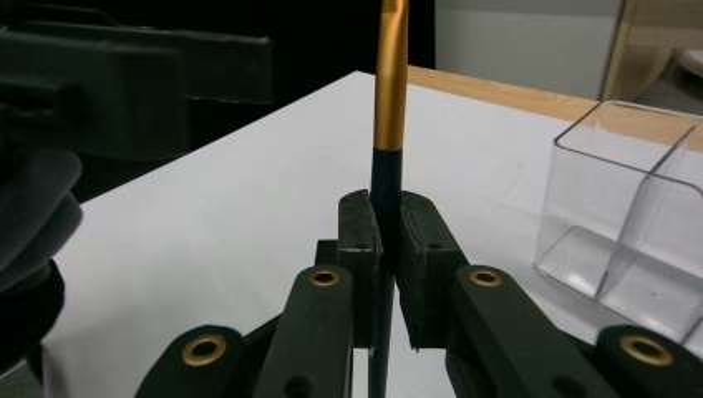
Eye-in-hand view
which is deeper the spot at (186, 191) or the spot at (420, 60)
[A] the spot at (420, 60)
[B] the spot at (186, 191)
A
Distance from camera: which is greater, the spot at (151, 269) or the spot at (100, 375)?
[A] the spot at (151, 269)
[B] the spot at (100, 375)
A
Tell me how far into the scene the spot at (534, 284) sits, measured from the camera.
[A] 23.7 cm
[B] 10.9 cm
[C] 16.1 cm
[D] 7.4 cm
A
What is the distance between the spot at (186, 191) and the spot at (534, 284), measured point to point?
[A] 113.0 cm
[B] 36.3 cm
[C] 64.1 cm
B
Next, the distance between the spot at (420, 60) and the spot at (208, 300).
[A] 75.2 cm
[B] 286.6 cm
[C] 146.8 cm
C
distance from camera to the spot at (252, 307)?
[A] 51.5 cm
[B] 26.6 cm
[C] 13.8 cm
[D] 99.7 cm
B
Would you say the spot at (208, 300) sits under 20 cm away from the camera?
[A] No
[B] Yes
A
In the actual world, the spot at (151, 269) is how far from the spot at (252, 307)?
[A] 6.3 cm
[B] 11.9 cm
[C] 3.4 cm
B
